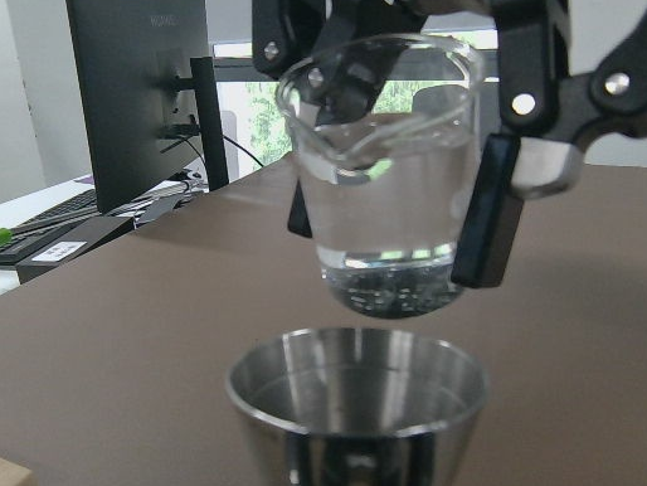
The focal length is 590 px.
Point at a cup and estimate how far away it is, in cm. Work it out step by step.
Position in the image: (380, 108)
Edge pixels: (369, 315), (381, 35)
Size in pixels = sqrt((381 - 369)**2 + (315 - 35)**2) = 280 px
Actual size ~ 7.6 cm
Distance from the camera = focal length * actual size / size in pixels = 590 * 7.6 / 280 = 16.0 cm
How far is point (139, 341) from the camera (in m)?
0.579
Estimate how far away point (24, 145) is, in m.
2.267
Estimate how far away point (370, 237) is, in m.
0.157
